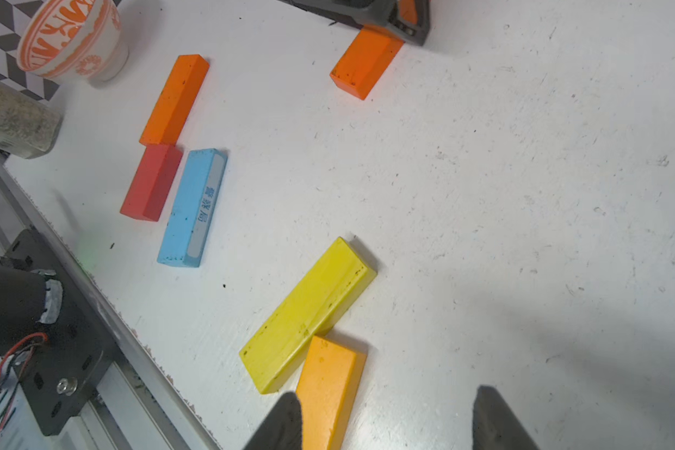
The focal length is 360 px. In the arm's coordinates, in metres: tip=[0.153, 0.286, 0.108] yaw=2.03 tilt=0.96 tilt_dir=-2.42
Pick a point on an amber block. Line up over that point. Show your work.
Amber block: pixel (330, 406)
Spot straight below the gripper: (440, 403)
Error right in the picture ≈ -0.052 m
Error up in the picture ≈ -0.002 m
Picture right, in the arm's axes = (cos(yaw), sin(yaw)) = (cos(2.03), sin(2.03)) = (-0.443, 0.896)
Picture up, in the arm's axes = (-sin(yaw), cos(yaw)) = (-0.896, -0.443)
Move = error right * picture right + error up * picture up = -0.052 * (-0.443, 0.896) + (-0.002) * (-0.896, -0.443) = (0.025, -0.046) m
Goal = tip + move = (0.153, 0.286) + (0.025, -0.046) = (0.178, 0.240) m
Length of the move = sqrt(0.025^2 + (-0.046)^2) = 0.052 m
Already lined up (within 0.02 m)? 0.052 >= 0.02, so no
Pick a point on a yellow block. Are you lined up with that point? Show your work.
Yellow block: pixel (307, 315)
Spot straight below the gripper: (440, 403)
Error right in the picture ≈ -0.068 m
Error up in the picture ≈ 0.039 m
Picture right, in the arm's axes = (cos(yaw), sin(yaw)) = (cos(2.03), sin(2.03)) = (-0.443, 0.896)
Picture up, in the arm's axes = (-sin(yaw), cos(yaw)) = (-0.896, -0.443)
Move = error right * picture right + error up * picture up = -0.068 * (-0.443, 0.896) + 0.039 * (-0.896, -0.443) = (-0.005, -0.078) m
Goal = tip + move = (0.153, 0.286) + (-0.005, -0.078) = (0.148, 0.208) m
Length of the move = sqrt((-0.005)^2 + (-0.078)^2) = 0.078 m
Lined up (within 0.02 m)? 0.078 >= 0.02, so no
